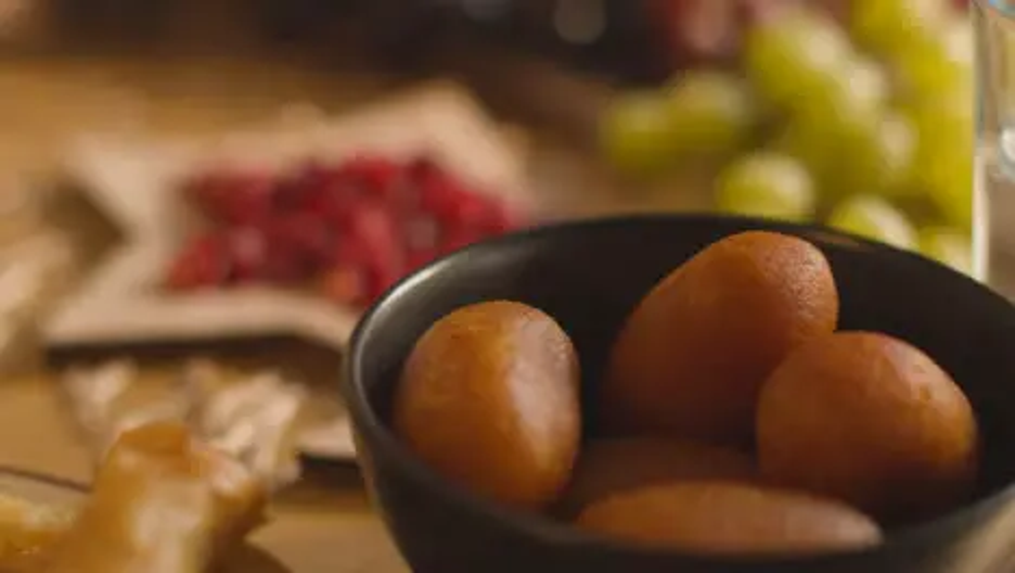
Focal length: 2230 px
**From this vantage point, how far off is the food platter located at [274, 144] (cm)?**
73.3 cm or so.

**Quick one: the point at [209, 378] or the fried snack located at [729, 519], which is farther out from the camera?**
the point at [209, 378]

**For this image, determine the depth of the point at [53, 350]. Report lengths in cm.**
That's 60.7 cm.

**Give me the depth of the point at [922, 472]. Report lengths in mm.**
About 426 mm.

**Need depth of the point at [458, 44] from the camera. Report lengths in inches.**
It's 33.8 in away.

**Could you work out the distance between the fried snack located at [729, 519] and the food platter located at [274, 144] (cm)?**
My estimate is 35.5 cm.

